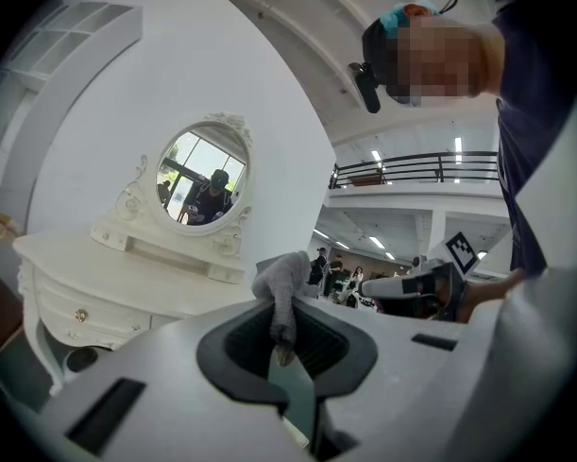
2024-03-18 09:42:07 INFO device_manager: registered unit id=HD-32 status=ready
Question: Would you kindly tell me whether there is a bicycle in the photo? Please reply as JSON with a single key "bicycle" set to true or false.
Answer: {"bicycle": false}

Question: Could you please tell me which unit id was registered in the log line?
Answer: The registered unit id is HD-32.

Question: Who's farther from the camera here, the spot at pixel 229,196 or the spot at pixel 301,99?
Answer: The spot at pixel 301,99

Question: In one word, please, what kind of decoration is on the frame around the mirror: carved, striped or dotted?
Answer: Carved

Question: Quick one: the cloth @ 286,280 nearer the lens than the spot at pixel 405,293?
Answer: Yep

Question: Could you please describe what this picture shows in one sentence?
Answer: A gripper holds a piece of grey fabric near a white vanity table with an oval mirror, while a person in dark clothing stands on the right in a large indoor space.

